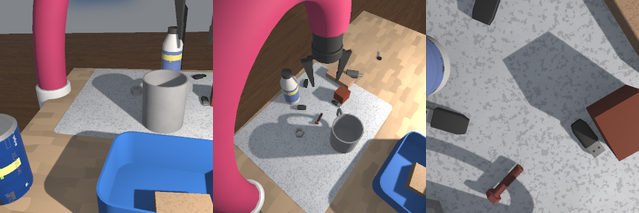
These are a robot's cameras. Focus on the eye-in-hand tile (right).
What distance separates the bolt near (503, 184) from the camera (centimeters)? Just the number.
24.2

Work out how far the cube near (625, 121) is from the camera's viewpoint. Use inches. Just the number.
7.9

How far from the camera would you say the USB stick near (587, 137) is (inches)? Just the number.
9.3

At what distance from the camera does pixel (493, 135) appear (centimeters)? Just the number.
24.4

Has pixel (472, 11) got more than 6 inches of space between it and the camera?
Yes.

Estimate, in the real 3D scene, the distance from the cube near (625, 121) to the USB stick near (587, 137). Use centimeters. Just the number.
4.4

